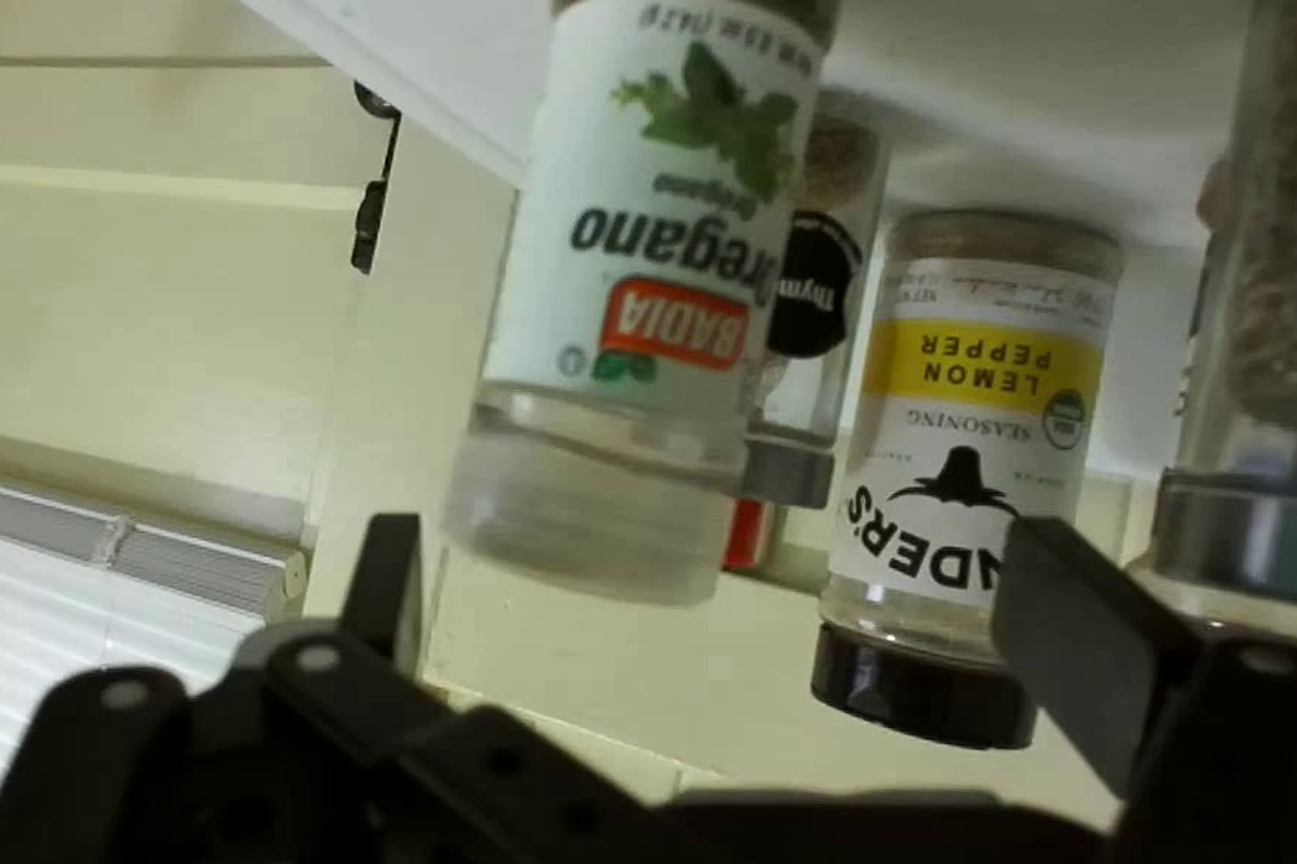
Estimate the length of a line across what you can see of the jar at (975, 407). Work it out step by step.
Physical size ≈ 15.0 cm
Opposite edges: (913, 734), (1012, 215)
Size in the image = √((1012 − 913)² + (734 − 215)²) = 528 px
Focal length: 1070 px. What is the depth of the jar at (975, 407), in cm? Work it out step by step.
Distance from the camera = focal length × physical size ÷ size in the image = 1070 × 15.0 ÷ 528 = 30.4 cm
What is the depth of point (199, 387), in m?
0.894
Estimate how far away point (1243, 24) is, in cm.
17.8
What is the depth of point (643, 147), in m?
0.151
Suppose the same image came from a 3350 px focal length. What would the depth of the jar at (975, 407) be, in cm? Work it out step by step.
Distance from the camera = focal length × physical size ÷ size in the image = 3350 × 15.0 ÷ 528 = 95.2 cm
